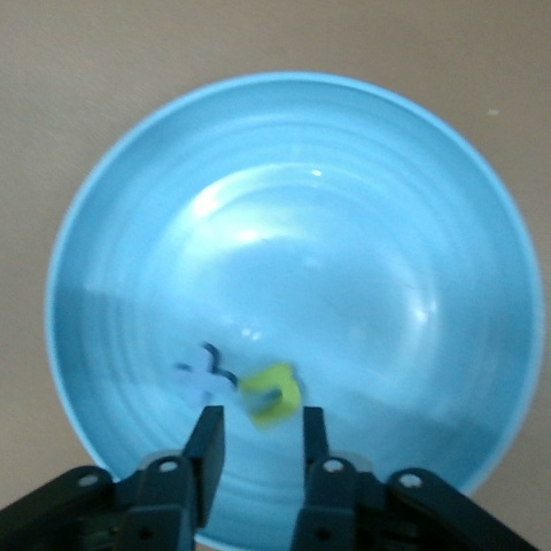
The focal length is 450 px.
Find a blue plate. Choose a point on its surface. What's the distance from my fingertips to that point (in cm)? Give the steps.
Where the fingertips would meet: pixel (261, 448), depth ≈ 16.4 cm
Blue plate: pixel (126, 208), depth ≈ 18.8 cm
Ahead = object depth - fingertip depth = 18.8 - 16.4 = 2.4 cm
Right of the fingertips ≈ -5.9 cm
Down from the fingertips ≈ -9.3 cm
Straight-line distance = √(ahead² + right² + down²) = √(2.4² + (-5.9)² + (-9.3)²) = 11.3 cm
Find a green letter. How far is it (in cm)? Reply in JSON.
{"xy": [272, 394], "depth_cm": 20.2}
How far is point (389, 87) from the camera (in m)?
0.195
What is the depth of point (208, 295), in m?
0.199
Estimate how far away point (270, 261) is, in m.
0.198
